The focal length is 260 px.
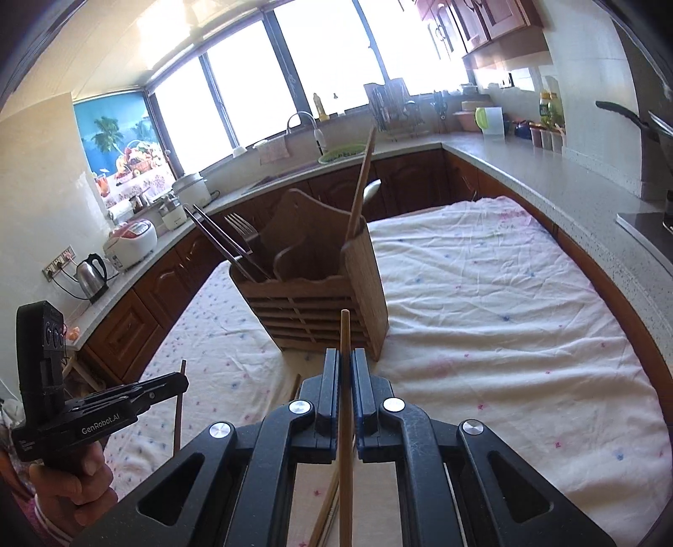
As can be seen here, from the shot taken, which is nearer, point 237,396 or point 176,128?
point 237,396

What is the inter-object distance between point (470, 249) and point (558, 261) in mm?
157

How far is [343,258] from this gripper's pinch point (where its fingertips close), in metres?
0.103

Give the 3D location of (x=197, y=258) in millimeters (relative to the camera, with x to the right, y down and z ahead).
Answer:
(-848, -179, 1343)

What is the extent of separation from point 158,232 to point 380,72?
6.513 ft

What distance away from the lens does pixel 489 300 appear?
293mm

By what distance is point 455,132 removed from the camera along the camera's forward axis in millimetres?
1248

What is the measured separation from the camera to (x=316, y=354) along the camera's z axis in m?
0.317

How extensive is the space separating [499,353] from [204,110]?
2532 millimetres

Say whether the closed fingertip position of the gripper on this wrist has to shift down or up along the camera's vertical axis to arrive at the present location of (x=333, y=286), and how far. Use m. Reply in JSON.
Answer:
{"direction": "up", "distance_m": 0.039}

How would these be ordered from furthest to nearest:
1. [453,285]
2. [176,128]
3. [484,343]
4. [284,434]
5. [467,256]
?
[176,128]
[467,256]
[453,285]
[484,343]
[284,434]

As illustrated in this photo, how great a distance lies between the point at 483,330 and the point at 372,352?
0.432 feet

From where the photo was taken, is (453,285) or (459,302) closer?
(459,302)

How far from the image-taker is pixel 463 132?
1.188m

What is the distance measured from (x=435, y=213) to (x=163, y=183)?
7.650ft

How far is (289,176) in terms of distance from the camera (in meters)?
1.331

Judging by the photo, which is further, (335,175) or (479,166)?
(335,175)

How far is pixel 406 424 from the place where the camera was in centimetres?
6.5

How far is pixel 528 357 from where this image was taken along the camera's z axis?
0.212 m

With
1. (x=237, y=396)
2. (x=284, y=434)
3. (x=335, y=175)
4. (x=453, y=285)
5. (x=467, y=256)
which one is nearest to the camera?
(x=284, y=434)

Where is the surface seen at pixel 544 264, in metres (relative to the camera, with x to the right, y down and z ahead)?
(0.304, -0.036, 0.301)

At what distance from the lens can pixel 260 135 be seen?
5.850ft

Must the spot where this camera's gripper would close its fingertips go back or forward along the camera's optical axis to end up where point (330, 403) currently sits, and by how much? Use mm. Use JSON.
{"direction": "back", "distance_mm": 51}

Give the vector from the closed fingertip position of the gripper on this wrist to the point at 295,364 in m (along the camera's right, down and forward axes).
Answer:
(-0.060, 0.058, 0.186)

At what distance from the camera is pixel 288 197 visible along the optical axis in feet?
0.868

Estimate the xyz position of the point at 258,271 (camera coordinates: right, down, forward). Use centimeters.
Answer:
(-9.6, -2.1, 29.1)

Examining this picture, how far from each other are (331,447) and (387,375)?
0.698 ft
